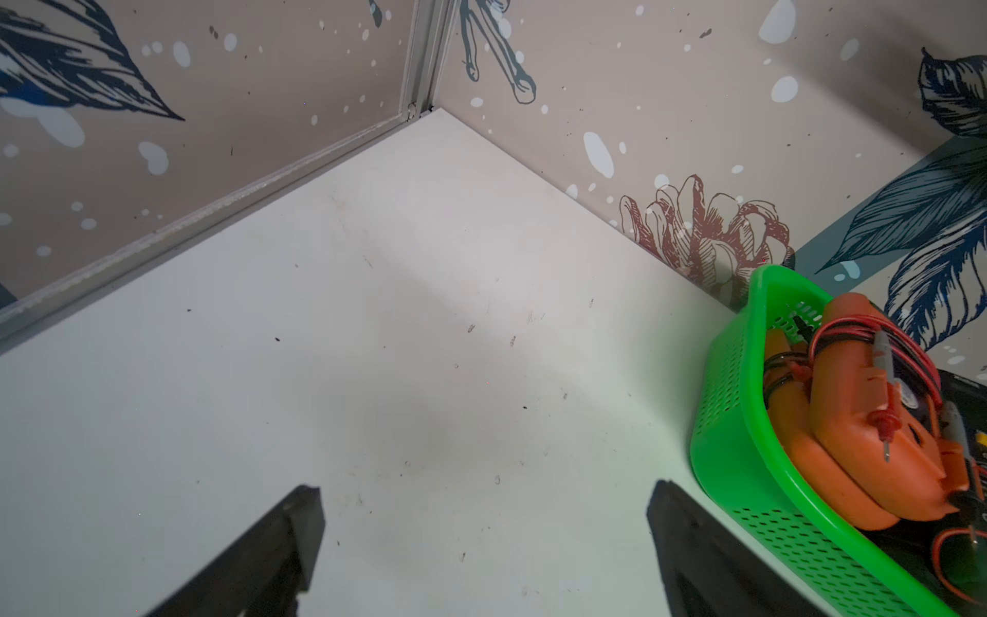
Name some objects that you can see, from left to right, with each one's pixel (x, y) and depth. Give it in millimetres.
- green plastic basket: [737, 457], 255 mm
- orange multimeter: [854, 310], 286 mm

